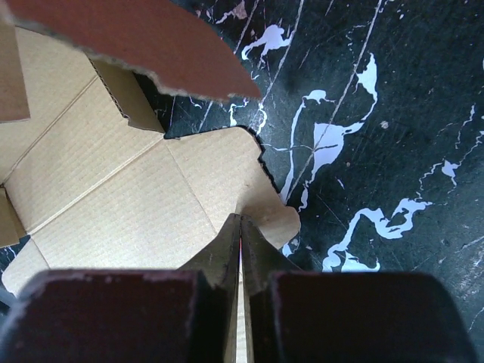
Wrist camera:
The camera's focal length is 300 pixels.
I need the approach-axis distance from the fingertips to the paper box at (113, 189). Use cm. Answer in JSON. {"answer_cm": 3.6}
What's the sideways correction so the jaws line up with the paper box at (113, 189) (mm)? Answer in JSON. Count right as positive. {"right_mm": -80}
